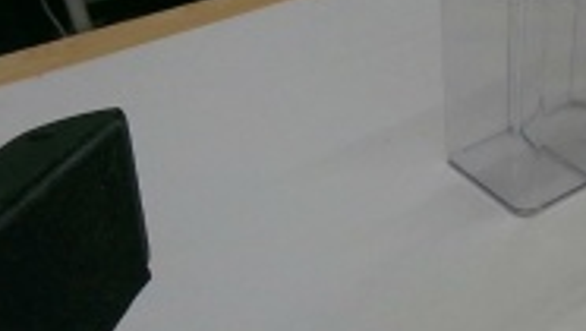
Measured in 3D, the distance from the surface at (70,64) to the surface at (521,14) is 35 centimetres.
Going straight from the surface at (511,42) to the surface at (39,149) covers 20 centimetres.
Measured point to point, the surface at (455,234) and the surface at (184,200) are 13 centimetres apart.
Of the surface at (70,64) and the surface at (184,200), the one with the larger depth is the surface at (70,64).
